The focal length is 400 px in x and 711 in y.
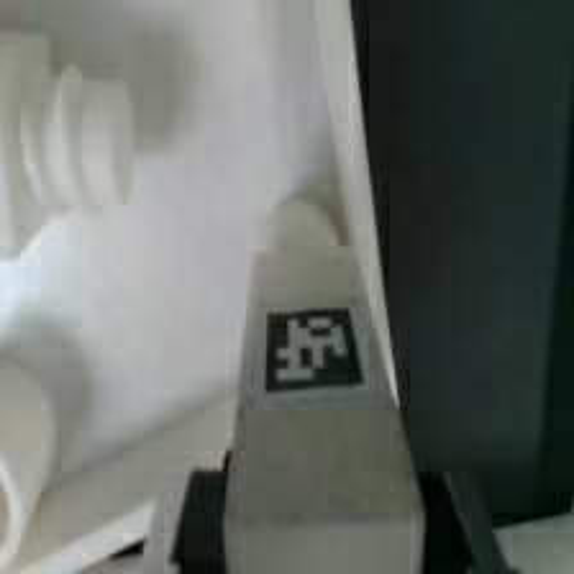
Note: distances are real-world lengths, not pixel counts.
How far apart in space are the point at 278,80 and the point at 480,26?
7.0 cm

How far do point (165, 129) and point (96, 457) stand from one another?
82mm

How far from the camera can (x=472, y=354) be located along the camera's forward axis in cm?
16.7

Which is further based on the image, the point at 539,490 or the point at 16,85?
the point at 539,490

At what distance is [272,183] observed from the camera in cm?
14.4

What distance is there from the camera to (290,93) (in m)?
0.138

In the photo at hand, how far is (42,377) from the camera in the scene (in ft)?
0.504

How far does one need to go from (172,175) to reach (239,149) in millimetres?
24

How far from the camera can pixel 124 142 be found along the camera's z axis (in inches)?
4.85

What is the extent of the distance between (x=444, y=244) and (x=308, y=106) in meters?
0.061

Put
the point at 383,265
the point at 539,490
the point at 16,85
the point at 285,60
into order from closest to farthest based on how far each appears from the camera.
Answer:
the point at 16,85
the point at 285,60
the point at 383,265
the point at 539,490

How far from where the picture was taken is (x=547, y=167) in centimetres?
15.2

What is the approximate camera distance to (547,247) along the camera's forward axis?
0.159 metres

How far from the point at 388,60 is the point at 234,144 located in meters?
0.055

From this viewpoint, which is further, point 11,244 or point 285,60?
point 285,60

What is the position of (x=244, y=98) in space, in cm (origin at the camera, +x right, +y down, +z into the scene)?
(-1.6, -3.5, 13.7)

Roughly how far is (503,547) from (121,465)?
0.163 metres

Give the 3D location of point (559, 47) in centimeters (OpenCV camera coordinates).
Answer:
(9.4, -4.6, 14.2)

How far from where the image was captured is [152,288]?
14.9 centimetres

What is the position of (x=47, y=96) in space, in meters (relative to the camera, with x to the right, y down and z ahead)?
(-0.068, -0.029, 0.114)

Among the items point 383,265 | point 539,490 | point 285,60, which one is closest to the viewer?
point 285,60

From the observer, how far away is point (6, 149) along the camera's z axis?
0.109m

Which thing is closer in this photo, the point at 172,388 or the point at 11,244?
the point at 11,244
